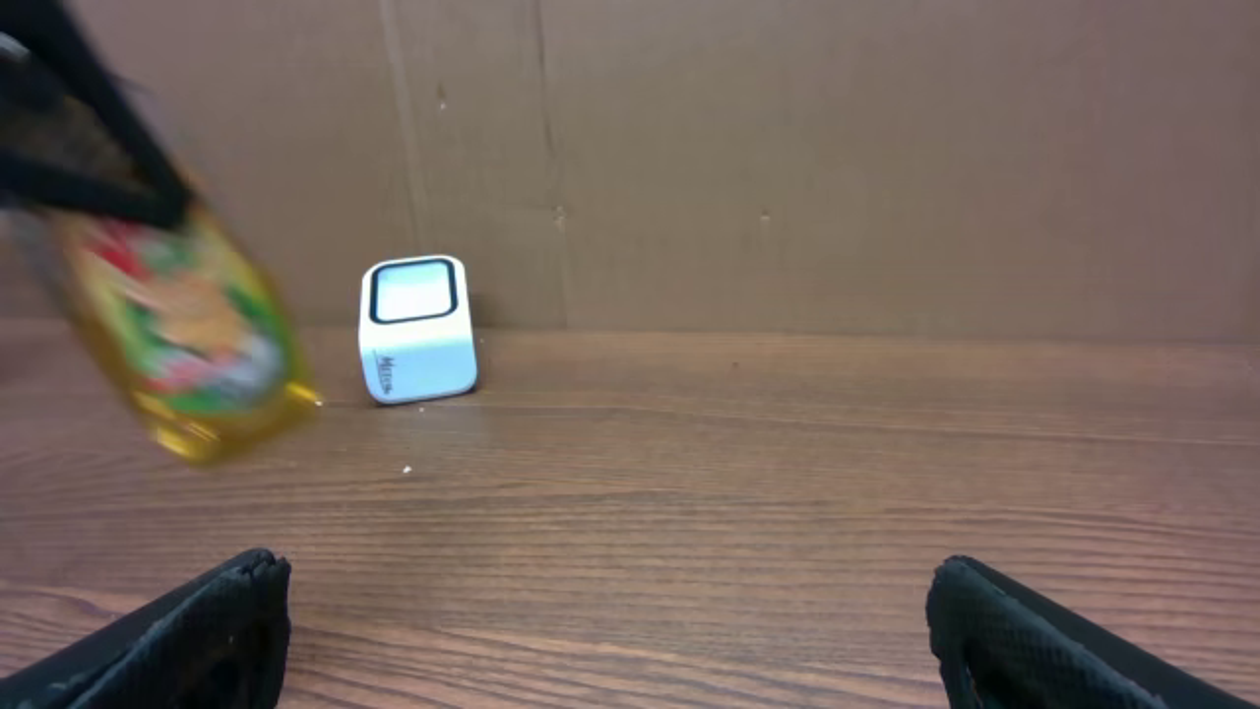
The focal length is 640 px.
Input: Let's figure out how wide the white barcode scanner is. Measure in centimetres.
Output: Around 8.9 cm, I'd say.
Input: Could you check which is nearer to the camera, the bottle or the white barcode scanner?
Output: The nearer one is the bottle.
